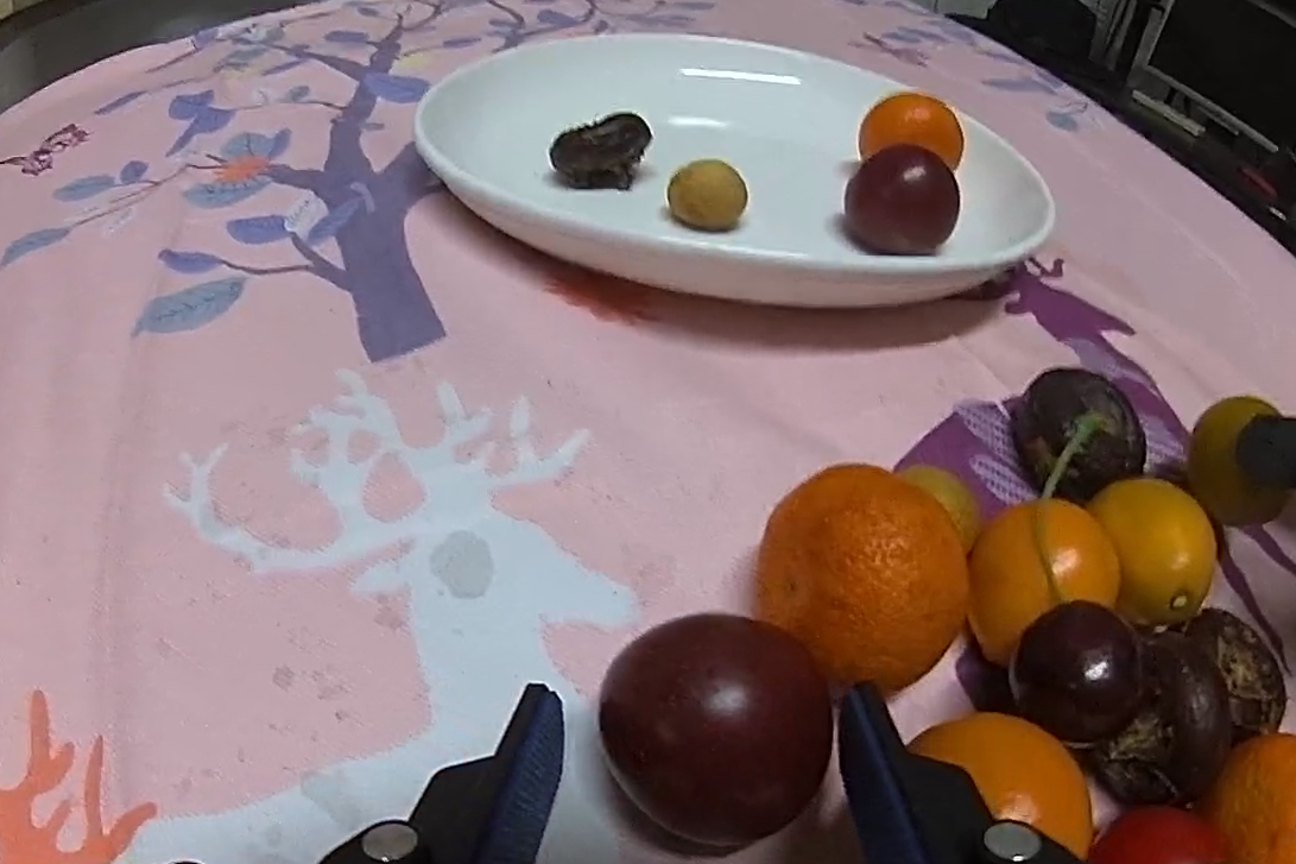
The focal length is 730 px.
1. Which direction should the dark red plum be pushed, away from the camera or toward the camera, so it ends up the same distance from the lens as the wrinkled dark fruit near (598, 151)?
away from the camera
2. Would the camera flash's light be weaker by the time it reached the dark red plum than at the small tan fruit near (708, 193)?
no
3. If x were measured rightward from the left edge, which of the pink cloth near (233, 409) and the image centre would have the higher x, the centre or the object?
the centre
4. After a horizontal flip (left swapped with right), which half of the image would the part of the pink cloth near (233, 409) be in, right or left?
right
